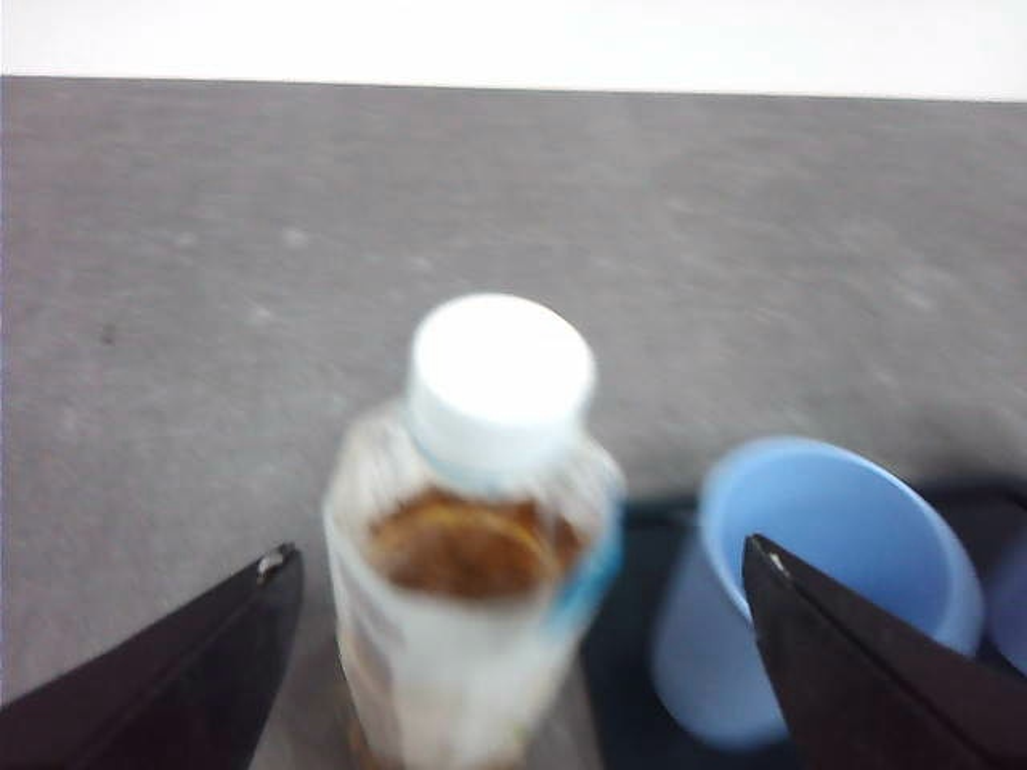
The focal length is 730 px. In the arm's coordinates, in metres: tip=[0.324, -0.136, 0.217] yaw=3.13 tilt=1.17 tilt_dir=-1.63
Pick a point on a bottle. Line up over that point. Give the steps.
Bottle: at (483, 531)
Going straight down, the gripper lands at: (519, 620)
Error right in the picture ~ -0.007 m
Error up in the picture ~ 0.010 m
Picture right, in the arm's axes = (cos(yaw), sin(yaw)) = (cos(3.13), sin(3.13)) = (-1.000, 0.012)
Picture up, in the arm's axes = (-sin(yaw), cos(yaw)) = (-0.012, -1.000)
Move = error right * picture right + error up * picture up = -0.007 * (-1.000, 0.012) + 0.010 * (-0.012, -1.000) = (0.007, -0.010) m
Goal = tip + move = (0.324, -0.136) + (0.007, -0.010) = (0.331, -0.146) m
Distance to move = sqrt(0.007**2 + (-0.010)**2) = 0.012 m
Lined up before the move (within 0.02 m)? 0.012 < 0.02, so yes
